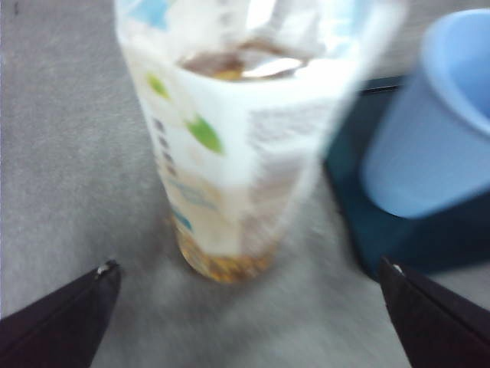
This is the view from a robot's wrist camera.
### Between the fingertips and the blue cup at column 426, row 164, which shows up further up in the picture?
the blue cup at column 426, row 164

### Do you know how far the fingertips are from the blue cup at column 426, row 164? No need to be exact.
0.12 m

